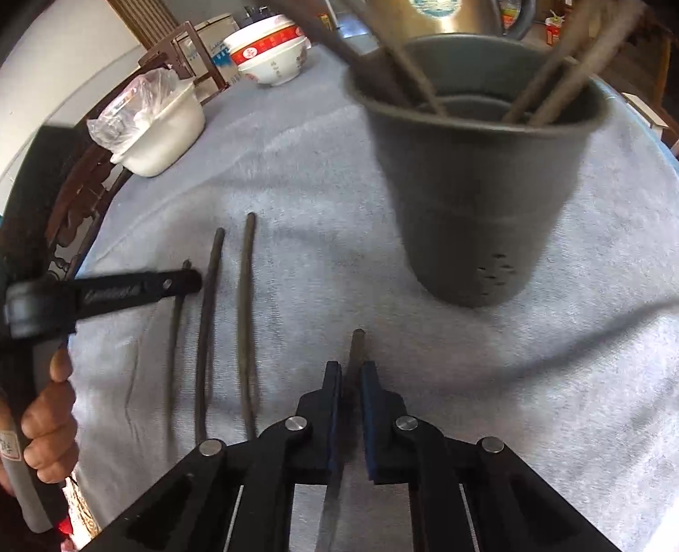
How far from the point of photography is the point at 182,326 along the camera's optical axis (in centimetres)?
17.6

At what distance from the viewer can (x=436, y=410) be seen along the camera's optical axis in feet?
0.340

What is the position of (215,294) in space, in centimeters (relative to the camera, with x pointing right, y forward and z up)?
(-8.5, 17.8, -1.2)

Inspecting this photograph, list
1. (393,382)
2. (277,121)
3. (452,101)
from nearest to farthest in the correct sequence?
(452,101) < (393,382) < (277,121)

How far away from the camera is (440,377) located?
110 millimetres

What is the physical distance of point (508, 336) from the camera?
0.107 meters

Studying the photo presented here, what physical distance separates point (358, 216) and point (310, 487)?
0.497 ft

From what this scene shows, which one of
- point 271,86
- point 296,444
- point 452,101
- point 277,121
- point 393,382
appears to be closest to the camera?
point 296,444

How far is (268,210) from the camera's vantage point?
0.650 feet

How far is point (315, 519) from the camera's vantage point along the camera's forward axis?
94mm

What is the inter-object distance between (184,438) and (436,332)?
6.47 inches

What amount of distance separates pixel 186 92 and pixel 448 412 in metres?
0.475

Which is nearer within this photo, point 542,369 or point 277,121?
point 542,369

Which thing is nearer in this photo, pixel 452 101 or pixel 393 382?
pixel 452 101

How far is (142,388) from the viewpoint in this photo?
0.166m

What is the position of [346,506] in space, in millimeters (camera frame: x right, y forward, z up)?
(2, 94, -104)

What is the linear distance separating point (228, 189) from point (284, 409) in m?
0.197

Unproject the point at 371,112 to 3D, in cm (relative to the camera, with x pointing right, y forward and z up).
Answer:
(0.7, 5.7, 3.8)

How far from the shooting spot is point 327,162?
0.203 meters

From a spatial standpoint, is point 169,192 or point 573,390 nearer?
point 573,390

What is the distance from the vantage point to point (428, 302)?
12.8 cm

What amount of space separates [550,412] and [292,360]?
0.418 ft

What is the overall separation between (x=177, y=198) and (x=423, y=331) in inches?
11.65
